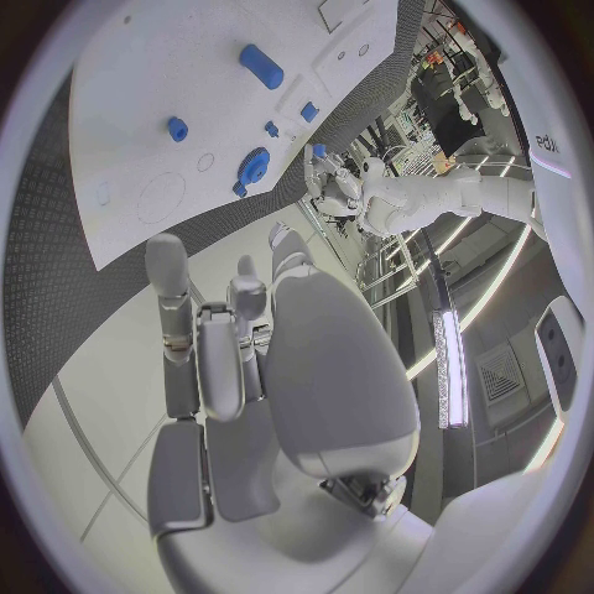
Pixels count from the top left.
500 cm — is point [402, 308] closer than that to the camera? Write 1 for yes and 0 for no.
1
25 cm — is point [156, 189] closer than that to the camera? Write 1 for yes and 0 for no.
1
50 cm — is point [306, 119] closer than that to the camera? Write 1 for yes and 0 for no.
1
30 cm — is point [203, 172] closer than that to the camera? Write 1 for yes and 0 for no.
1
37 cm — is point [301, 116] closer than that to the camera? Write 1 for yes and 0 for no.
1
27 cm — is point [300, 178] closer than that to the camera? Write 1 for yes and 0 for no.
0
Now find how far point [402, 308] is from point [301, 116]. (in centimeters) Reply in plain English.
The vector from point [301, 116] to point [402, 308] has a length of 306 cm.
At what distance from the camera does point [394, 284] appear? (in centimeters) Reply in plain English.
The distance between the lens and point [394, 284] is 294 cm.
